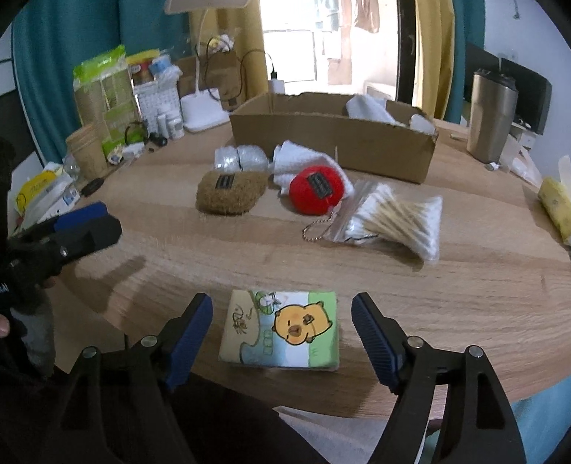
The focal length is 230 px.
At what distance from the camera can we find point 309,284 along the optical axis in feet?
0.534

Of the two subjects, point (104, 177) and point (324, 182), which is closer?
point (324, 182)

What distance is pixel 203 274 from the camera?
17.6 centimetres

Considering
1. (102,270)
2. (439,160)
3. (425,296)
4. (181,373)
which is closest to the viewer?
(181,373)

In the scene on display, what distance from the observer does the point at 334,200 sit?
203 mm

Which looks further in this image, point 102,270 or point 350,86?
point 350,86

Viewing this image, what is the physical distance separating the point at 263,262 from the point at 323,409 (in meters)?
0.118

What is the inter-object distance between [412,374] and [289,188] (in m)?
0.202

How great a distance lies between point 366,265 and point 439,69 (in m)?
1.045

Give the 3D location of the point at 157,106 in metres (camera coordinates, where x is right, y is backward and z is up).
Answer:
(-0.282, -0.395, 0.279)

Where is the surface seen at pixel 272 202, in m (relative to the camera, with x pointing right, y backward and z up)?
(-0.013, -0.233, 0.030)

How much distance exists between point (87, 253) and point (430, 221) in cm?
23.0

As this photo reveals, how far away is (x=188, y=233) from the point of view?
0.696 ft

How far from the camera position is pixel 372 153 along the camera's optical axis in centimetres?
23.3

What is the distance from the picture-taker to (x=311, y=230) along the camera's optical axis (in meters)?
0.201

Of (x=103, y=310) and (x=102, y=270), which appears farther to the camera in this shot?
(x=102, y=270)

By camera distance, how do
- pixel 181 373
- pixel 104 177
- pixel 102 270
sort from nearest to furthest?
pixel 181 373, pixel 102 270, pixel 104 177

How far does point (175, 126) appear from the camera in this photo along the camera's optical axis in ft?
1.300

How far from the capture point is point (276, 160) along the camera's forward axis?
0.217 meters

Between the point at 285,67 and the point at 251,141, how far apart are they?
2258mm

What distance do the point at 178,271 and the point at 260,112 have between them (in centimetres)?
28.5

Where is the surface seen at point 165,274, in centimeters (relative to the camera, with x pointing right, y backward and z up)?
(-10.4, -17.8, -3.7)

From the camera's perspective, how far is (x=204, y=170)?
301 mm
